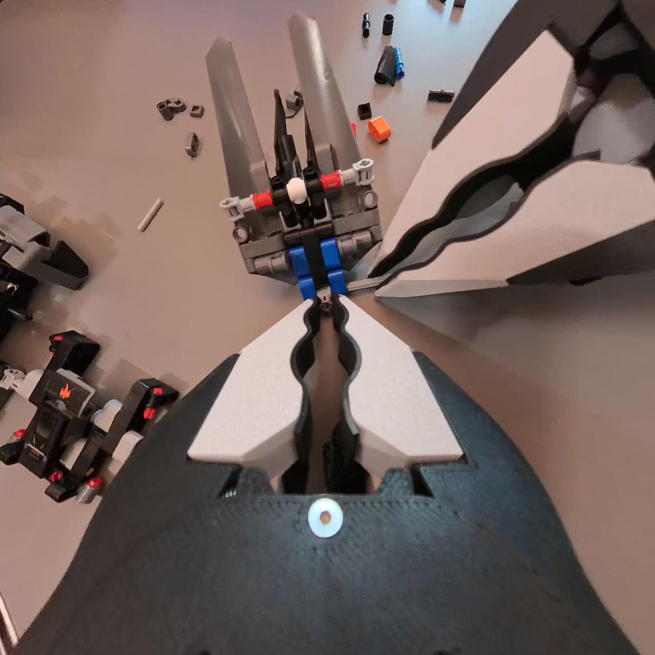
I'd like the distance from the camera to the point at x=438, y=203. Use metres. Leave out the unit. 0.111
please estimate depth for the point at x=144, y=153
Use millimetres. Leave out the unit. 189
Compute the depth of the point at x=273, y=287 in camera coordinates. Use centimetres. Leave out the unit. 16.1
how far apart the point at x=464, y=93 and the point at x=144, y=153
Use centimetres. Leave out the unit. 20.0
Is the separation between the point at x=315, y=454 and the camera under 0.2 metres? yes
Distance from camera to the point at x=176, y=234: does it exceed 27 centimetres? no
